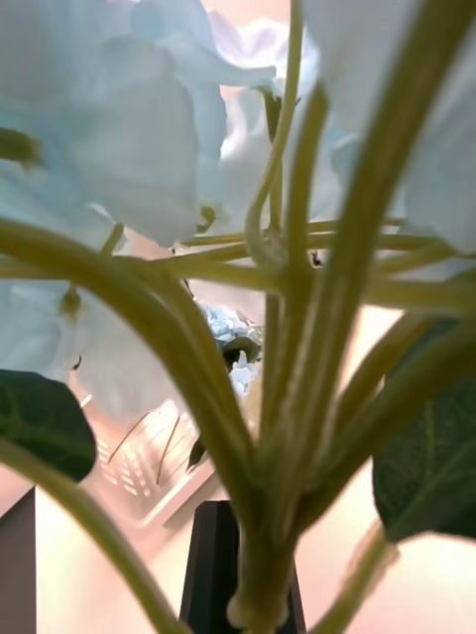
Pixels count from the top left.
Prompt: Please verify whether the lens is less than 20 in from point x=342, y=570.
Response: yes

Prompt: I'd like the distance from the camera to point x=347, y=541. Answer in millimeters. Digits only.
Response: 380

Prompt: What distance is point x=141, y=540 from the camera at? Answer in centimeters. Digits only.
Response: 53.5

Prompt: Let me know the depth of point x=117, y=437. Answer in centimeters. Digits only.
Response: 73.1

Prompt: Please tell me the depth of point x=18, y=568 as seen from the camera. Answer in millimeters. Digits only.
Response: 1906

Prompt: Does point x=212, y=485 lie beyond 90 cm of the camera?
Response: no

